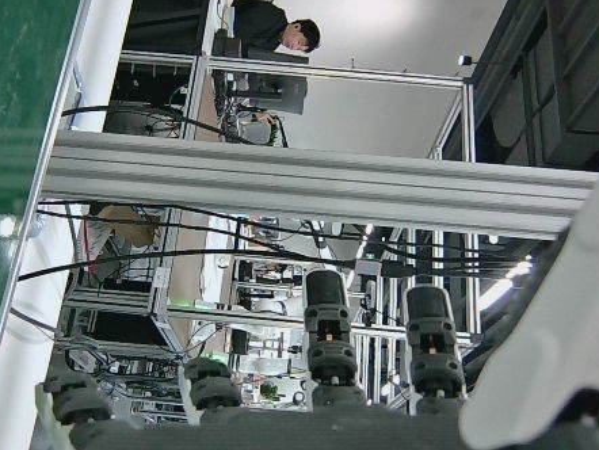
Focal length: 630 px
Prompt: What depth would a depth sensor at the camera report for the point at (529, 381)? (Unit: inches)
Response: It's about 3.8 inches away.

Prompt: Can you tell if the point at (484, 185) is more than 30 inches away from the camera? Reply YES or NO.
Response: NO

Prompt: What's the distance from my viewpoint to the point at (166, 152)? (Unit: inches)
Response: The point at (166, 152) sits about 23.2 inches away.

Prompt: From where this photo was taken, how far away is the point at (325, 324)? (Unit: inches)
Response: I'd say 10.5 inches.

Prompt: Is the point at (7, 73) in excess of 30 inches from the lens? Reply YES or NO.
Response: NO

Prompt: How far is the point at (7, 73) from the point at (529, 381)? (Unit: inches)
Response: Roughly 13.4 inches in a straight line.

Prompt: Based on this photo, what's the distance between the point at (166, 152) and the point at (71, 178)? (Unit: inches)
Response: About 3.6 inches, straight-line.

